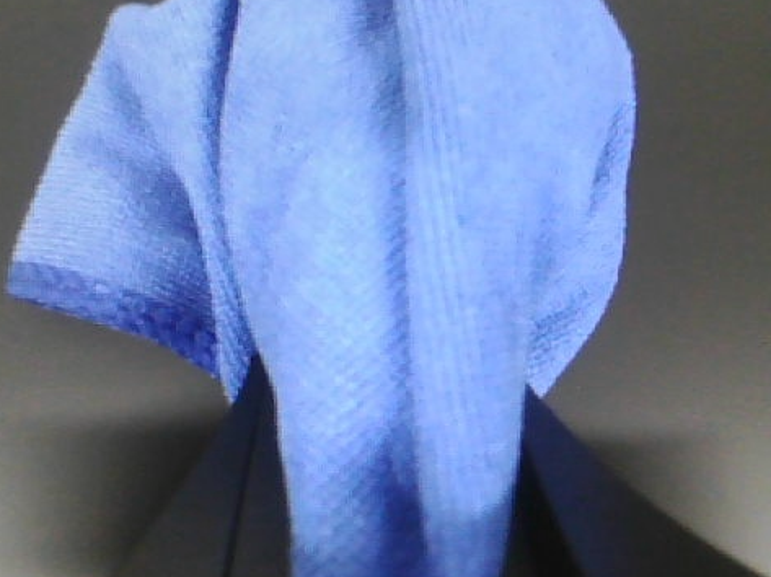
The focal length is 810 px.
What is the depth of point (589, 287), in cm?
13.7
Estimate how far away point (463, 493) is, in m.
0.08
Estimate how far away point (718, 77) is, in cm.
15.6
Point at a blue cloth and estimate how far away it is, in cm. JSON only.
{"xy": [380, 199], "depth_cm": 9.5}
